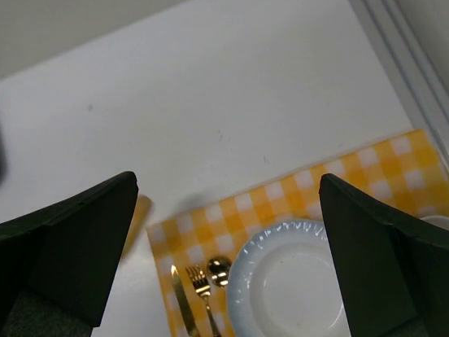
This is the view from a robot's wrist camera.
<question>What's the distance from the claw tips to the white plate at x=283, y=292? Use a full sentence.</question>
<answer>The white plate at x=283, y=292 sits 37.6 centimetres from the gripper's fingertips.</answer>
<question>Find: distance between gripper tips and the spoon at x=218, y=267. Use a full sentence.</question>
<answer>The separation between the fingertips and the spoon at x=218, y=267 measures 37.1 centimetres.</answer>
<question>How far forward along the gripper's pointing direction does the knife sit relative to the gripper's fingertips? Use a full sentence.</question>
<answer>The forward offset of the knife from the gripper's fingertips along the gripper's axis is 2.5 centimetres.</answer>
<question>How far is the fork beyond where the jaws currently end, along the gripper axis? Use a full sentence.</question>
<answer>The forward distance from the fingertips along the gripper's axis to the fork is 6.5 centimetres.</answer>
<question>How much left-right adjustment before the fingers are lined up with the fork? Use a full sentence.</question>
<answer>Measured left/right from the fingertips, the fork sits 5.4 centimetres left.</answer>
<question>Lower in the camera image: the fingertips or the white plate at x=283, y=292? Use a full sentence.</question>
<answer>The white plate at x=283, y=292 is lower in the camera image.</answer>
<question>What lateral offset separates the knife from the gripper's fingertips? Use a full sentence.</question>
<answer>Lining my fingers up with the knife takes a sideways move of 7.3 centimetres left.</answer>
